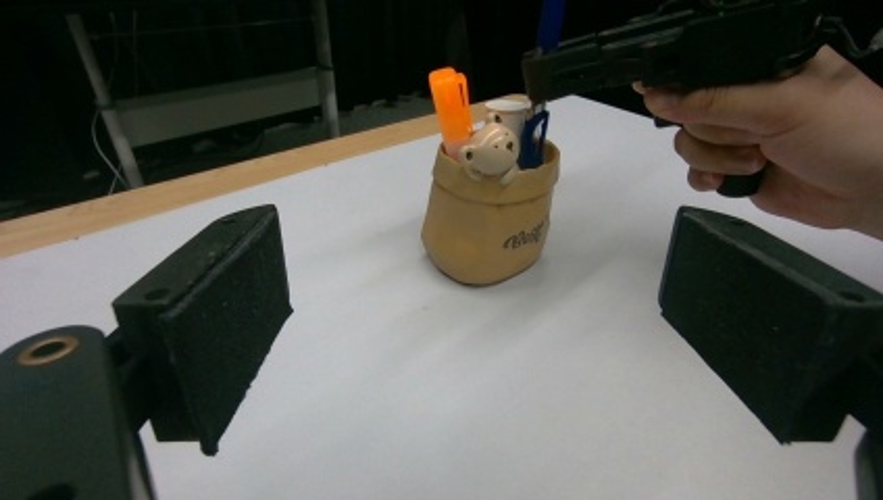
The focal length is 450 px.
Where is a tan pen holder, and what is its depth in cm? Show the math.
Location: (486, 223)
Opposite edges: (429, 199), (548, 220)
Apparent size = sqrt((548 - 429)**2 + (220 - 199)**2) = 121 px
Actual size ~ 7.6 cm
Depth = focal length * actual size / apparent size = 450 * 7.6 / 121 = 28.3 cm
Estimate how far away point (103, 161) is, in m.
1.560
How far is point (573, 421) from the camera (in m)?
0.212
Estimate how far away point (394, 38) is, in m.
2.401
